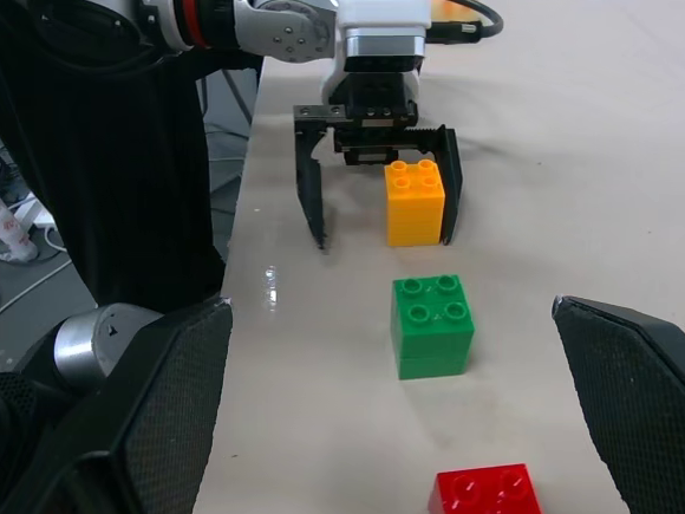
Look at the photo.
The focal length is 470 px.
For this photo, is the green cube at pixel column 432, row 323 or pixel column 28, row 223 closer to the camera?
The green cube at pixel column 432, row 323
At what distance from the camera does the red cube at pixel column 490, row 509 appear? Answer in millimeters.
143 millimeters
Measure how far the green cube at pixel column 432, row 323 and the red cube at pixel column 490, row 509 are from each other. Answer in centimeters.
7.3 centimeters
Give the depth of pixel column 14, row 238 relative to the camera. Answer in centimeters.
118.2 centimeters
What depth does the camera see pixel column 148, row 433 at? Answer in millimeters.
61 millimeters
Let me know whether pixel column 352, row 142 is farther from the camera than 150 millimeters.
Yes
